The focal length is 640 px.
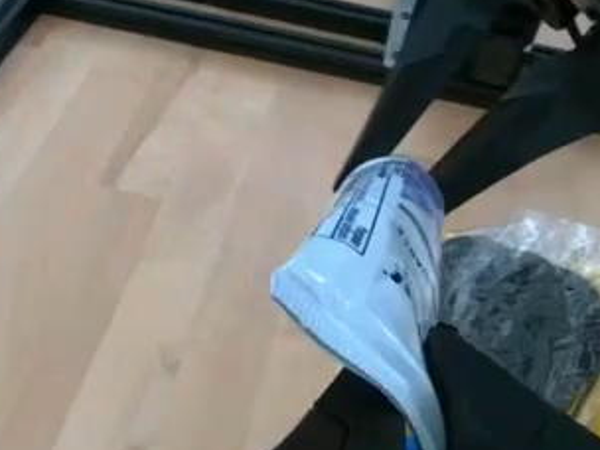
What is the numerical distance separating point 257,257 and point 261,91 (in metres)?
0.153

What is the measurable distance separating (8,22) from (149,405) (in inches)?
12.68

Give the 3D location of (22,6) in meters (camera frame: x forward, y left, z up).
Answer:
(0.513, 0.212, 0.168)

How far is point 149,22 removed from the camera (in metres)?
0.525

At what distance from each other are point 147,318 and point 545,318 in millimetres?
224

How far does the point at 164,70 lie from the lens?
507 millimetres

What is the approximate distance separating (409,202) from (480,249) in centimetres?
22.7

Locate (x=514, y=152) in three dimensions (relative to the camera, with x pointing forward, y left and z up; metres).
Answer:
(0.154, -0.053, 0.018)

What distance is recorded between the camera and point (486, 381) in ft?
0.267

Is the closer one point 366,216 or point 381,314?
point 381,314

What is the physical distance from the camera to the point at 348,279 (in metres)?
0.099

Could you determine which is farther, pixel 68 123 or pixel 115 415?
pixel 68 123

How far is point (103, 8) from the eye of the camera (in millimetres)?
524

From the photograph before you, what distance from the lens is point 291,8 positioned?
0.540 m

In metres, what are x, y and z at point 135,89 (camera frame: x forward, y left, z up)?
(0.492, 0.122, 0.101)

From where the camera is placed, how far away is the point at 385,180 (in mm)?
130

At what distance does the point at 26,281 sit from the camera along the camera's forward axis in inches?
15.37

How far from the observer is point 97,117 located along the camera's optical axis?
1.552ft

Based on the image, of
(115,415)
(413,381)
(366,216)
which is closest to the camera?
(413,381)

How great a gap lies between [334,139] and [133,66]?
0.168m

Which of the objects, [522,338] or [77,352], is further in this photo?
[77,352]

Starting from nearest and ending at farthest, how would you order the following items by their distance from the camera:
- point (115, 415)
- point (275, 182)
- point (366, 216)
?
point (366, 216) → point (115, 415) → point (275, 182)

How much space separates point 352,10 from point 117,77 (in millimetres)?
199
